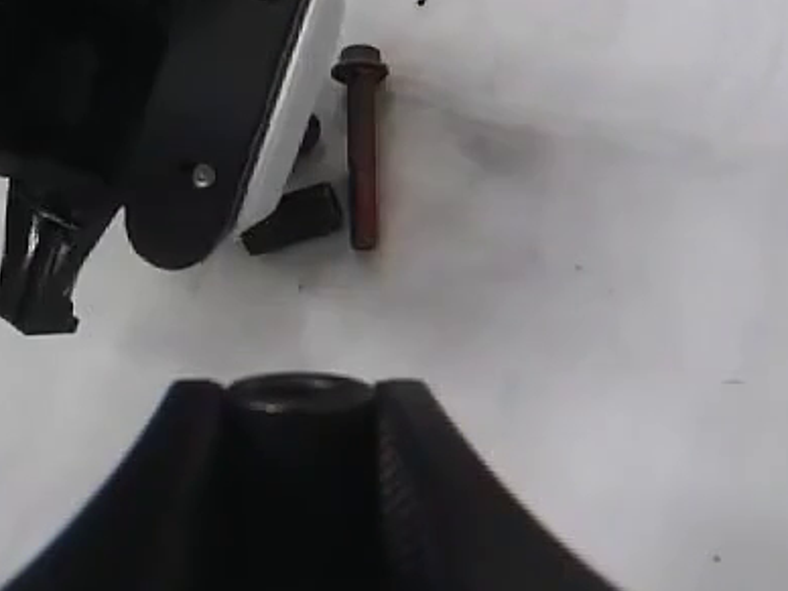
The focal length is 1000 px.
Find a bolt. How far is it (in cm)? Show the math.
Location: (360, 70)
Opposite edges: (359, 45), (359, 250)
Size in the image = 250 - 45 = 205 px
Actual size: about 7.5 cm
Distance = focal length * actual size / size in the image = 1000 * 7.5 / 205 = 36.6 cm
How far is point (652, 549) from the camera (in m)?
0.284
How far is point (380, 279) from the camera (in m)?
0.339
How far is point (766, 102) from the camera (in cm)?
32.1
